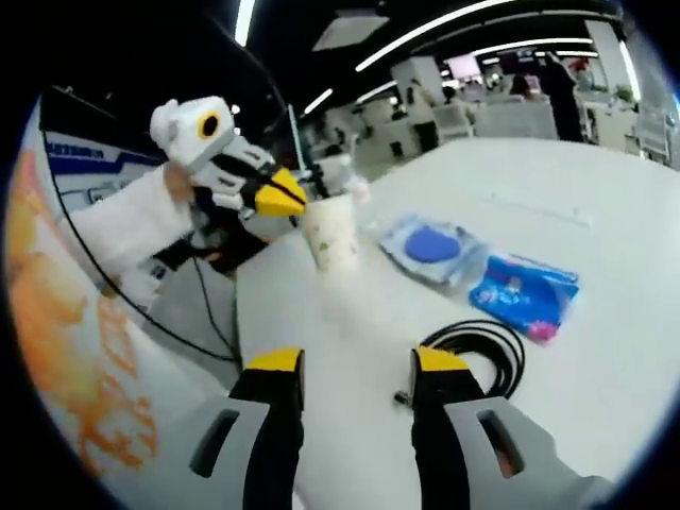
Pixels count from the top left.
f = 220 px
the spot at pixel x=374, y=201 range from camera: 65.7 centimetres
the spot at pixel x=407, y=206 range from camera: 53.8 centimetres
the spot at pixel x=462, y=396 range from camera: 6.4 centimetres
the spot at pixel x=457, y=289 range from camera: 27.1 centimetres
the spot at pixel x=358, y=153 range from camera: 445.7 centimetres
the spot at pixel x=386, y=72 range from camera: 332.5 centimetres
